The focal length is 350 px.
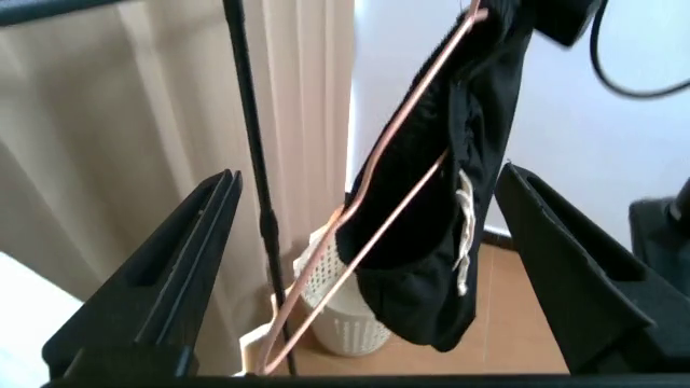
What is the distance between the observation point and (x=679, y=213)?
0.471m

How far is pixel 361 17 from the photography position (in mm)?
1124

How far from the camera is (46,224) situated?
0.492 meters

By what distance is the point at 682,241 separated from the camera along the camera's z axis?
0.459 metres

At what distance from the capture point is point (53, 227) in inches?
19.78
